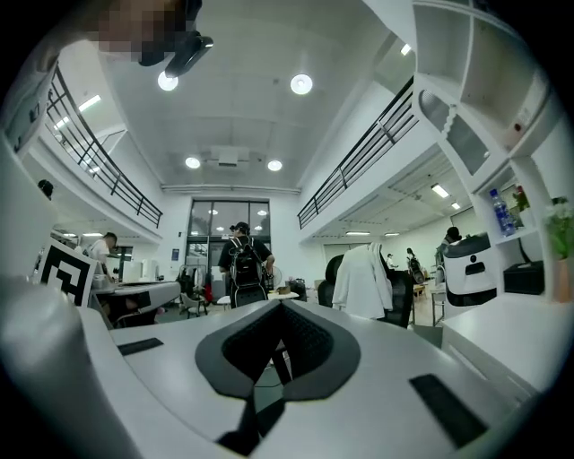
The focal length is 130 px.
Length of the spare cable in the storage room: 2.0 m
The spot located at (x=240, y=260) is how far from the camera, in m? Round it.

The camera is 1.3 m from the spot located at (x=240, y=260).

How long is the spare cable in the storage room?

The spare cable is 2.0 m long.

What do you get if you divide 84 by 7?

Dividing 84 by 7 gives 12.

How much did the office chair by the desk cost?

I can't tell the chair's price from the photo.

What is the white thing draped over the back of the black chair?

A white jacket or coat

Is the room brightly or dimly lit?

Brightly lit, with ceiling lights on

